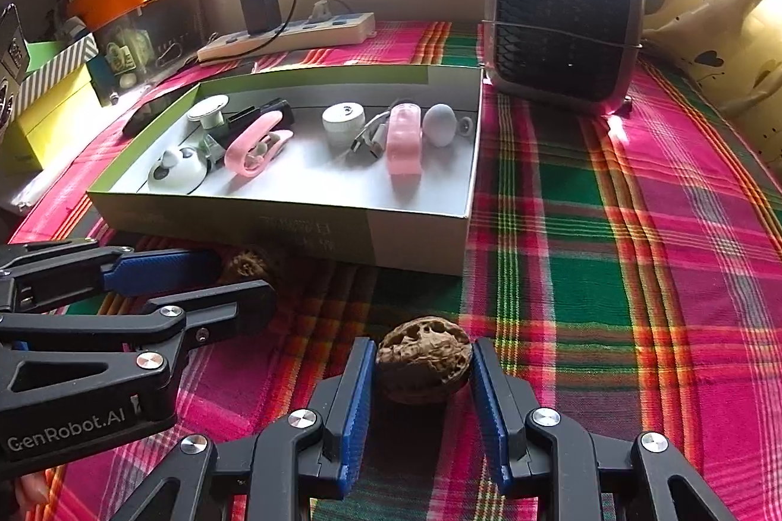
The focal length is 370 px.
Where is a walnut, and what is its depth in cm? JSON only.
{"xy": [423, 365], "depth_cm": 10.4}
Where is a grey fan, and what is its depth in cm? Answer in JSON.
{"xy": [564, 24], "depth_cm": 20.0}
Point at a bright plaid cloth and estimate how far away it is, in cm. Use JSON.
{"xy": [688, 274], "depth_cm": 15.1}
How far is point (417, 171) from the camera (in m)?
0.191
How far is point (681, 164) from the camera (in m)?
0.213
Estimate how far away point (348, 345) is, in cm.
13.7
